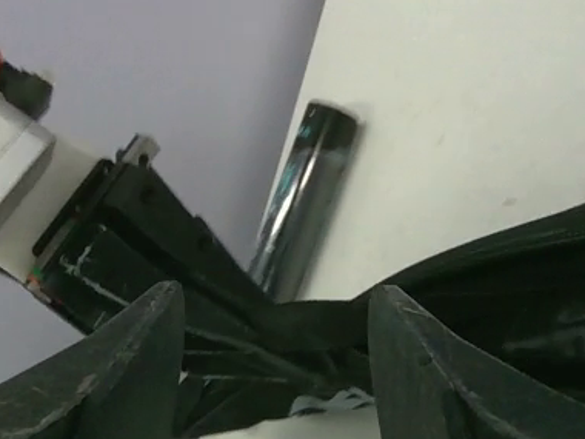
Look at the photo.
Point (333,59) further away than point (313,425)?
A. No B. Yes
B. Yes
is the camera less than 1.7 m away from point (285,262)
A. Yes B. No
A. Yes
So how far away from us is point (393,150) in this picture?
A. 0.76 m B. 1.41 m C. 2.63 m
A. 0.76 m
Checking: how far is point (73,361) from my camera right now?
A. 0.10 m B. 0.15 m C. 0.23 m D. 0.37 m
A. 0.10 m
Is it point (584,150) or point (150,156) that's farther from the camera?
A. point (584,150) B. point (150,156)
A. point (584,150)
